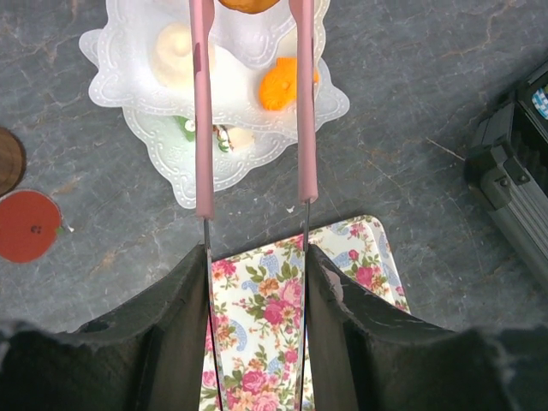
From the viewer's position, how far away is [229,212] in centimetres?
46.1

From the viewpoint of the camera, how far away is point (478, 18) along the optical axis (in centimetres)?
52.6

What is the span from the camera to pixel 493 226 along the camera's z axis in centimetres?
50.8

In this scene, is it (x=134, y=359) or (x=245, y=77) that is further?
(x=245, y=77)

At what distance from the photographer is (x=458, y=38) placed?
52.0cm

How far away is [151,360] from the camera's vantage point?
60 mm

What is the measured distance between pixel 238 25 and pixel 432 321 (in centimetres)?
44.0

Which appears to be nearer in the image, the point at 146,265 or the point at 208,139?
the point at 208,139

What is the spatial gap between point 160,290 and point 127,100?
257 millimetres

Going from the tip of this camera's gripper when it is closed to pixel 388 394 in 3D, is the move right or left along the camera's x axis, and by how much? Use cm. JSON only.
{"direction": "right", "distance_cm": 2.4}

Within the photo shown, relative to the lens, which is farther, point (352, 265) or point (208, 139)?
point (352, 265)

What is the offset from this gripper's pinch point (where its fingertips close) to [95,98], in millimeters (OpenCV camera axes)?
(-141, -108, 152)

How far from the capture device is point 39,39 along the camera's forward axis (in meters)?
0.443

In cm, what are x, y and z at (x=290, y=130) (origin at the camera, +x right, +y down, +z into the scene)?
(1.5, -6.9, 34.2)

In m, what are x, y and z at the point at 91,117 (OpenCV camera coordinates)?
(-0.224, -0.108, 0.445)

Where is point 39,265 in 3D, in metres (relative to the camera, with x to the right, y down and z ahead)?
(-0.278, 0.072, 0.426)

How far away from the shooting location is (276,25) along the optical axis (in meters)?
0.211

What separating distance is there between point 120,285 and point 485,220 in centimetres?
48.2

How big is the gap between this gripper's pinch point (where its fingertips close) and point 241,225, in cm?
31.5

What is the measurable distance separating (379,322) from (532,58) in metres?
0.616

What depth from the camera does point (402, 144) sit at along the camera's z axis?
1.634 ft

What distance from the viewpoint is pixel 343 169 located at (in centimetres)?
48.4

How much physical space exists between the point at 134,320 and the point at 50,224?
0.426 meters

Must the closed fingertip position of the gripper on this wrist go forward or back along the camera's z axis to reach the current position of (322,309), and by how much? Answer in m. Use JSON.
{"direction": "back", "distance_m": 0.059}

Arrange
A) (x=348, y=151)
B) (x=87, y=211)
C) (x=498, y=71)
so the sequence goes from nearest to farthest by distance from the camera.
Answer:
(x=87, y=211) < (x=348, y=151) < (x=498, y=71)

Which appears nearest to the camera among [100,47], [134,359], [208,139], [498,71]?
[134,359]

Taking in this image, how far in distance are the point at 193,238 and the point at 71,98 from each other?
0.749 feet
